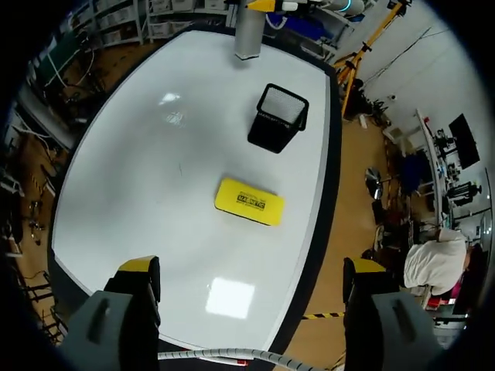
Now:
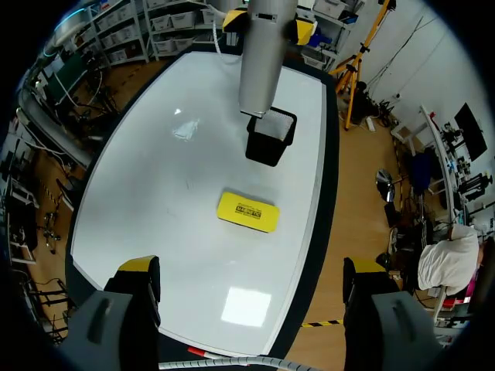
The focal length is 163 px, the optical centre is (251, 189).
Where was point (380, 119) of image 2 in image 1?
[372, 117]
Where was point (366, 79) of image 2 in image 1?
[363, 78]
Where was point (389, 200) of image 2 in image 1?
[377, 198]
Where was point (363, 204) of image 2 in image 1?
[352, 199]
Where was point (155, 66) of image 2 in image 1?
[148, 48]
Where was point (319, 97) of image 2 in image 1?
[323, 86]
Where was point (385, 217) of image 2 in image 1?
[372, 214]
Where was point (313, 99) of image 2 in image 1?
[317, 89]
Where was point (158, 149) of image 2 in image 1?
[149, 129]
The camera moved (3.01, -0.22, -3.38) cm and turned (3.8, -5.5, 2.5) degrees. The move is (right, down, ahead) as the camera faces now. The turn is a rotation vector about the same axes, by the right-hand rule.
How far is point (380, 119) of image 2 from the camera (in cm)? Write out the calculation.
Match in image 1: (372, 117)
Lens distortion: too large to triangulate
Depth by eye: about 167.3 cm
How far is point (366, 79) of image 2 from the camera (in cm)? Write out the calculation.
Match in image 1: (363, 78)
Lens distortion: too large to triangulate
Depth by eye: about 152.2 cm
